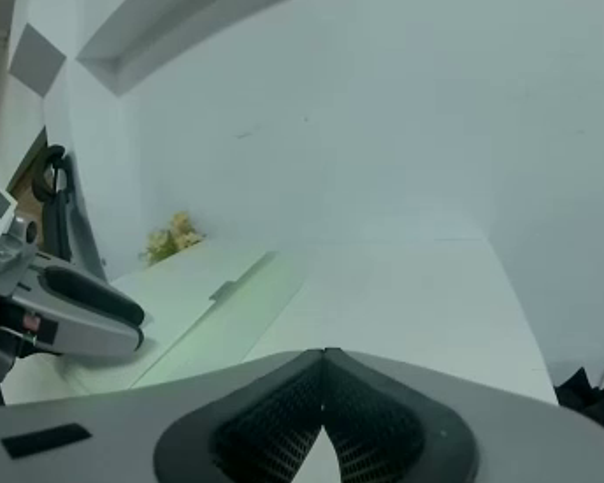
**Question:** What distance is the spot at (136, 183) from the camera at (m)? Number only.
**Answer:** 0.899

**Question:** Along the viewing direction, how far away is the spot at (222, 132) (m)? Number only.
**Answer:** 0.643

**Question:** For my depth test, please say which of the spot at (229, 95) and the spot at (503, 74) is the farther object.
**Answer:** spot at (229, 95)

